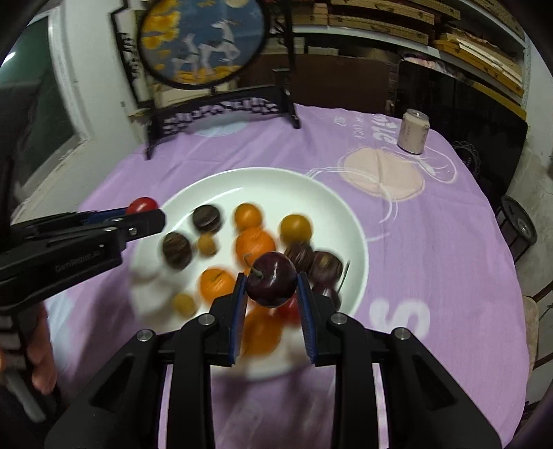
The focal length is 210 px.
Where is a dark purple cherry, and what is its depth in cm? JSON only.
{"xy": [271, 284], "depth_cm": 10.8}
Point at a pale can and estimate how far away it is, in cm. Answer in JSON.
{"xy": [413, 131], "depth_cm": 34.0}
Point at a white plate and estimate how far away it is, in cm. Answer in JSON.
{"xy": [263, 183], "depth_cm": 28.9}
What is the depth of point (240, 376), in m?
0.129
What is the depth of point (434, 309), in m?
0.170
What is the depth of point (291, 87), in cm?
95.7
